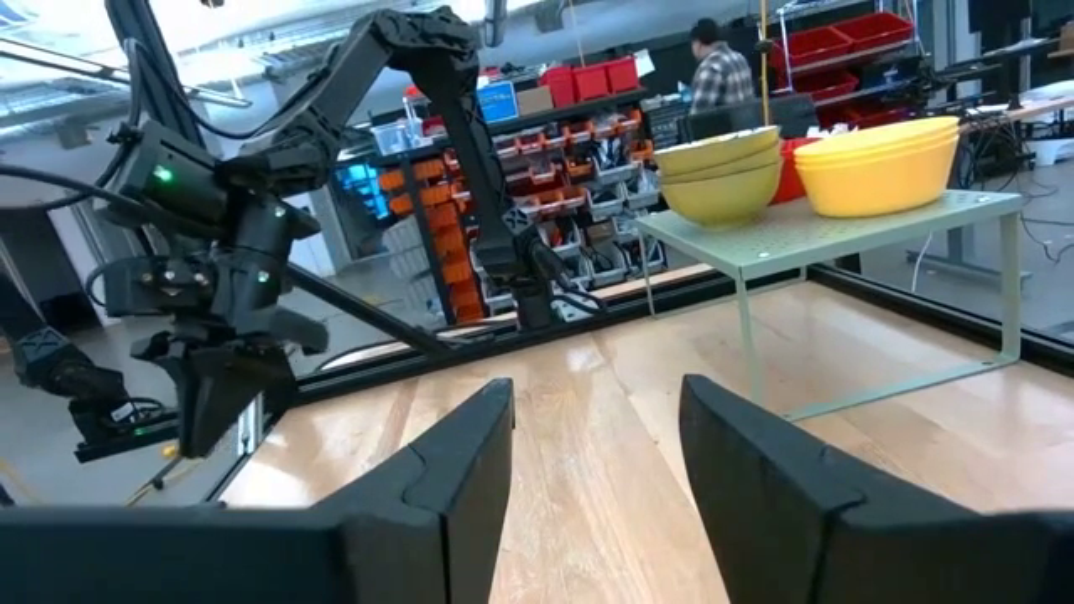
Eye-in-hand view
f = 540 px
How long is it, the plain yellow bowl at pixel 717,202? Tell me briefly.
=> Roughly 9.2 centimeters at its longest.
How far does the camera sit from the plain yellow bowl at pixel 717,202? Tell me briefly.
=> 48.7 centimeters, roughly.
